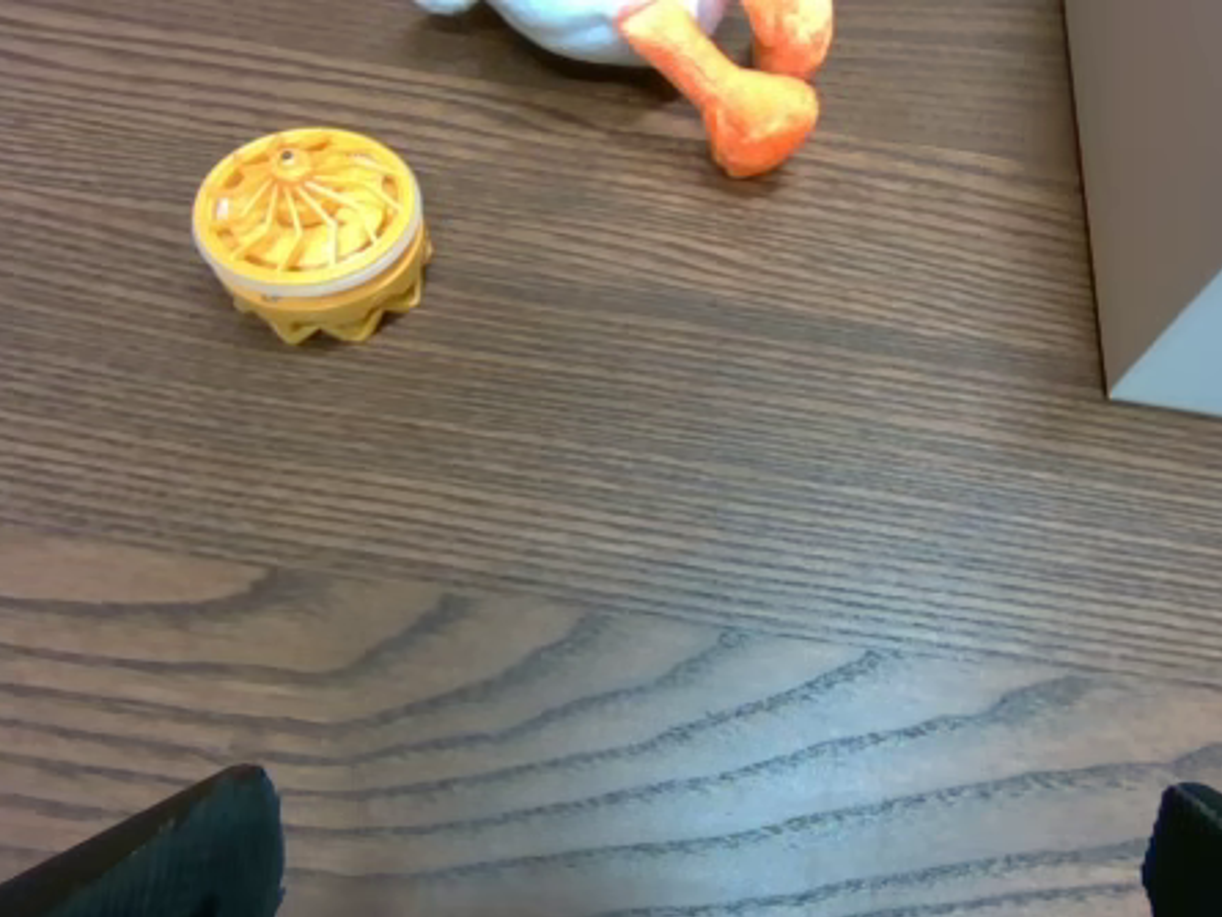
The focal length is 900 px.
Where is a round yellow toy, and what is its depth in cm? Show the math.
Pixel: (311, 234)
Opposite edges: (196, 236), (427, 236)
Apparent size = 427 - 196 = 231 px
Physical size ≈ 5.0 cm
Depth = focal length · physical size / apparent size = 900 · 5.0 / 231 = 19.5 cm
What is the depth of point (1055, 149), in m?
0.28
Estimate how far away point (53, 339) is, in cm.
21.1
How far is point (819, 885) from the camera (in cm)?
17.7
